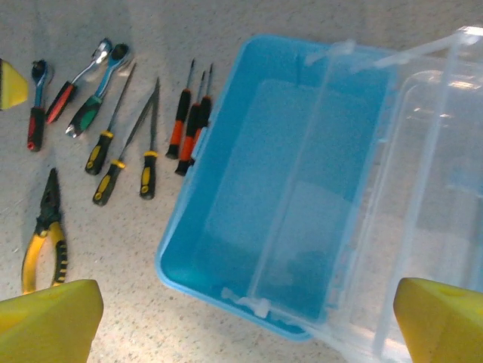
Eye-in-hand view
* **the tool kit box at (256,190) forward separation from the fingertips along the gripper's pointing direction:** 23.1 cm
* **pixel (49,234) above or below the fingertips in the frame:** above
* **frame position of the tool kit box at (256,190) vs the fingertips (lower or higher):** higher
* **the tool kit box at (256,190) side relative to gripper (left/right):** right
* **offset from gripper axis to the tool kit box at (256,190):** right by 1.4 cm / down by 8.2 cm
